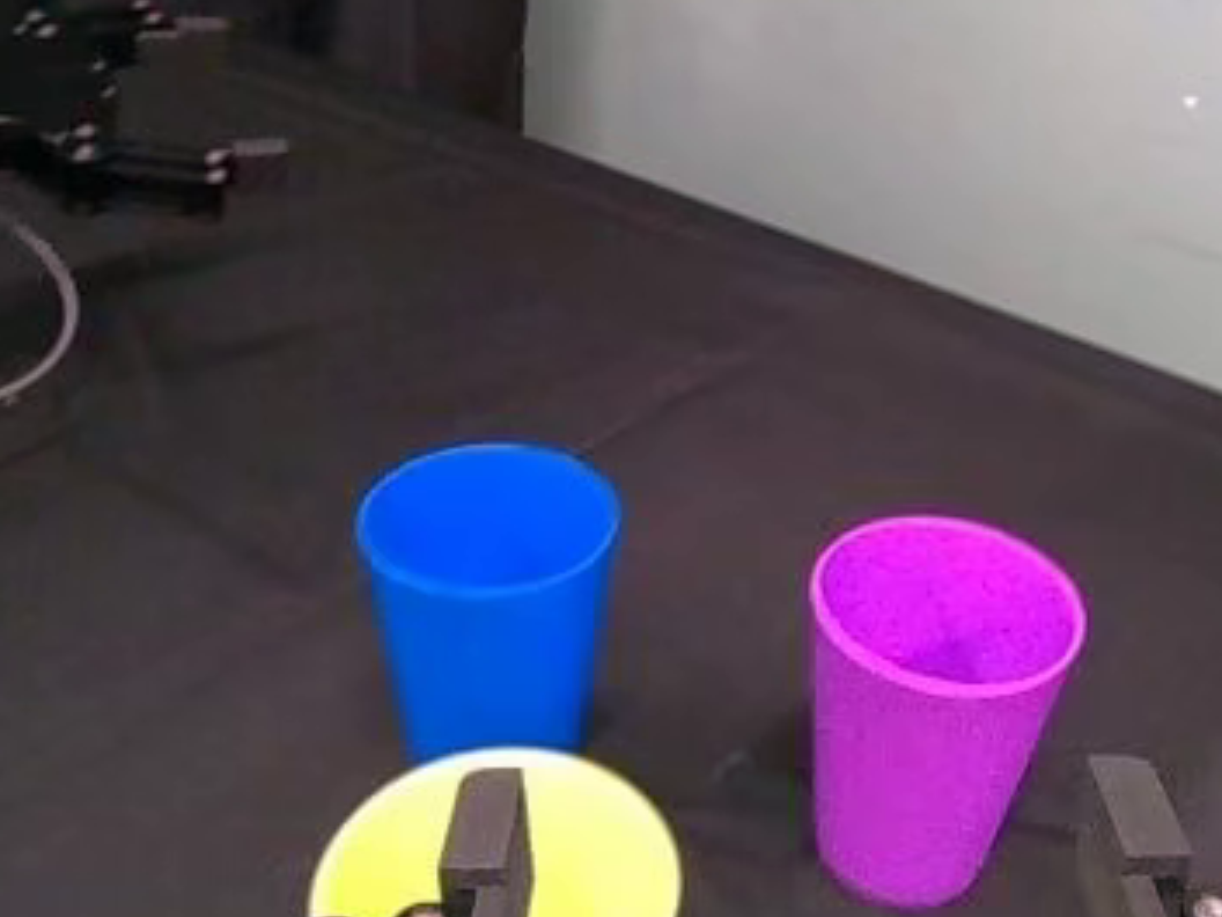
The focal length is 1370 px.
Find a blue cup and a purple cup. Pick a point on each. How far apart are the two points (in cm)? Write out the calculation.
Blue cup: pixel (484, 540), depth ≈ 37.2 cm
Purple cup: pixel (949, 626), depth ≈ 35.7 cm
Gap in the image plane ≈ 12.6 cm
Depth gap = 37.2 - 35.7 = 1.5 cm
Distance = √(gap in the image plane² + depth gap²) = √(12.6² + 1.5²) = 12.7 cm
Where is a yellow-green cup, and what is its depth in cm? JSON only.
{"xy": [609, 870], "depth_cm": 26.6}
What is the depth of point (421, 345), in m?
0.581
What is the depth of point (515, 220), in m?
0.704
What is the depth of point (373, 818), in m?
0.250
